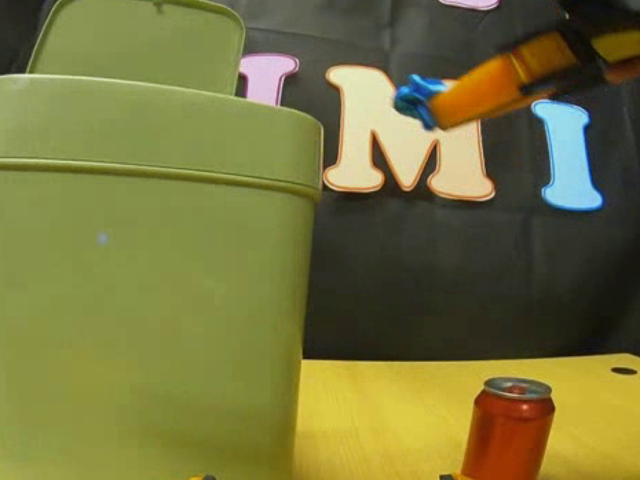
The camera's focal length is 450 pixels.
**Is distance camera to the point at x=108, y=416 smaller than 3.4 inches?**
no

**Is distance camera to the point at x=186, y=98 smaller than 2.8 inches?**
no

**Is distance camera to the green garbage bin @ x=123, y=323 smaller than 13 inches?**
yes

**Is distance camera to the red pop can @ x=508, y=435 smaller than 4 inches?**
no

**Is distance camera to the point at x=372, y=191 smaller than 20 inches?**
no

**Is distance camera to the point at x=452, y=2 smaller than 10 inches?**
no

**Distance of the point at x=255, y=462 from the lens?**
7.5 inches

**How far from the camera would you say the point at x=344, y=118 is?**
30.3 inches

